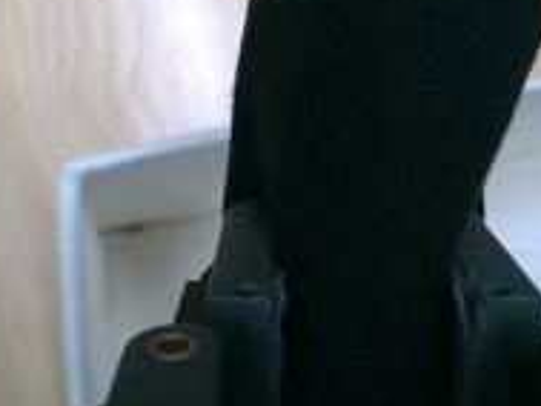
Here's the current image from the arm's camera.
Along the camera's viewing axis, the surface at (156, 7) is 0.29 metres out.
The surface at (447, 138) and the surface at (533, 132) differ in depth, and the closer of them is the surface at (447, 138).
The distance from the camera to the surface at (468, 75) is 0.08 metres.
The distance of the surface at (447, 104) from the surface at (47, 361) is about 0.21 metres.
